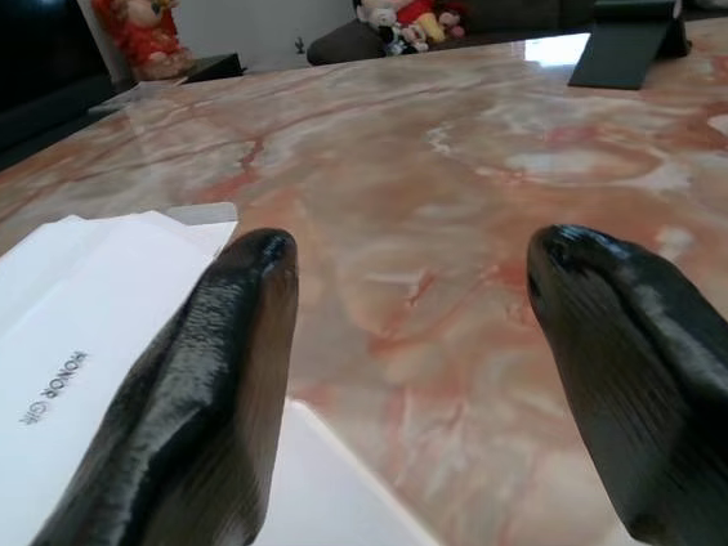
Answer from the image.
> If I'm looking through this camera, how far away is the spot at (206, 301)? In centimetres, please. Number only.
6.7
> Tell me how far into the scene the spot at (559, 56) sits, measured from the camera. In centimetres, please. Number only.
58.9
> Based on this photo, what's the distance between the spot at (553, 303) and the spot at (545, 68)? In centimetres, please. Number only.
54.1
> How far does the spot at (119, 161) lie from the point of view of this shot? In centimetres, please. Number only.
56.4
